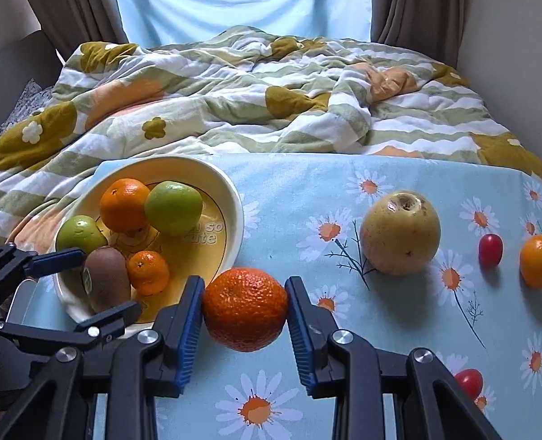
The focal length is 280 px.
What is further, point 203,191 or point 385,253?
point 203,191

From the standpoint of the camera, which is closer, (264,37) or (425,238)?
(425,238)

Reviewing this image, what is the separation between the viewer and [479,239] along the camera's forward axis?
0.24 m

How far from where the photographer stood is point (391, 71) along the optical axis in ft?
2.47

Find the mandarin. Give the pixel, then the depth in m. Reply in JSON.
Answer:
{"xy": [245, 307], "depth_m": 0.097}

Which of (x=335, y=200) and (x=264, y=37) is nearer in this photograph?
(x=335, y=200)

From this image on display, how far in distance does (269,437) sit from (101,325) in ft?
0.47

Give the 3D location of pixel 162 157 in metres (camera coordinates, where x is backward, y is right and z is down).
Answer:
(-0.282, -0.119, -0.070)

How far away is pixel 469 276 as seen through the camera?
0.22 metres

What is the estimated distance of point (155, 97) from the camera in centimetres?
73.6

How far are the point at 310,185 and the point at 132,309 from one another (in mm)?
212

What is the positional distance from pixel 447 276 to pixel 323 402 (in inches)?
6.32

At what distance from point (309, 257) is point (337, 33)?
4.640ft

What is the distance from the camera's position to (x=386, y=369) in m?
0.07

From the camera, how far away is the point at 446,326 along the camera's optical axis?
0.636 ft

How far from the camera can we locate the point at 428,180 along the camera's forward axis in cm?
28.9

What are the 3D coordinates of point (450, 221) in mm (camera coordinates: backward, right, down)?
(-255, 197, 2)

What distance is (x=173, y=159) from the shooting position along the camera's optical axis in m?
0.28
